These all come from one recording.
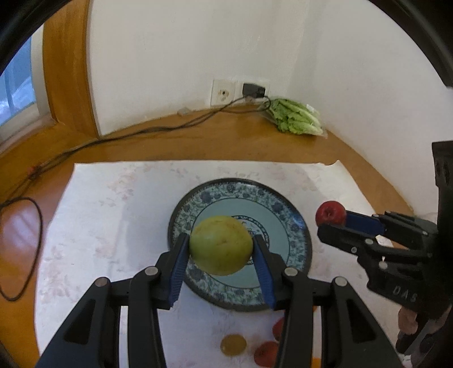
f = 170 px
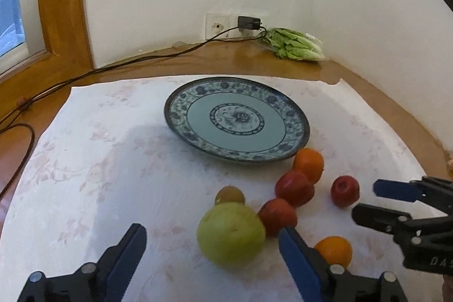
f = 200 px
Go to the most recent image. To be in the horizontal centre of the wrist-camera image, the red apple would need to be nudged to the left.
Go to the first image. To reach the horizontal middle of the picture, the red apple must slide left.
